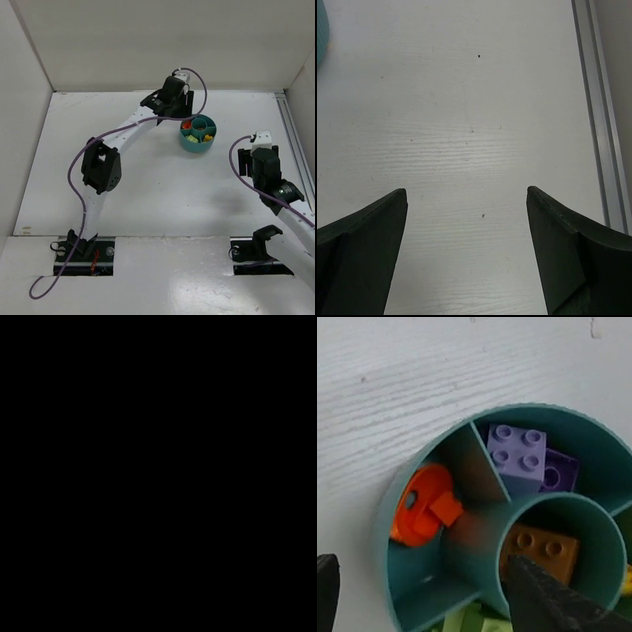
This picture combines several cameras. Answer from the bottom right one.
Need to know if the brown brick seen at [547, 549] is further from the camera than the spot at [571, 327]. No
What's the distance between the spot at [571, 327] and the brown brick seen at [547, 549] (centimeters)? 18.5
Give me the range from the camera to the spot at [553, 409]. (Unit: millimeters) 218
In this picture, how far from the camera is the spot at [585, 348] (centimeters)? 33.8
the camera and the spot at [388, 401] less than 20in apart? Yes
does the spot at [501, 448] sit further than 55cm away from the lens No
